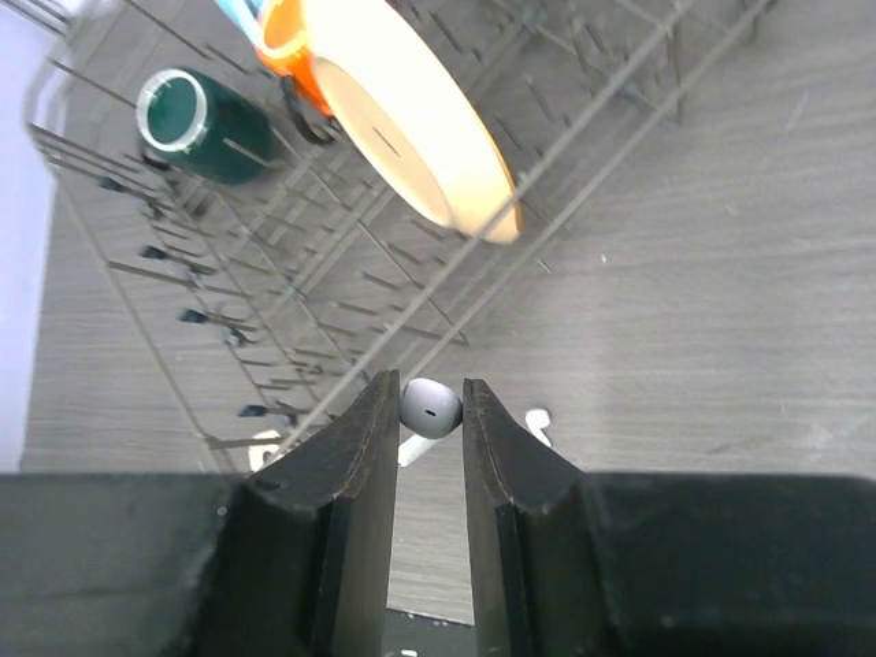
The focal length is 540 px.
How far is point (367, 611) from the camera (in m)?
0.081
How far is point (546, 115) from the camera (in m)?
0.435
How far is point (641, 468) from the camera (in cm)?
38.6
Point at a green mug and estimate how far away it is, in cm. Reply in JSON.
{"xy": [199, 126], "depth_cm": 44.9}
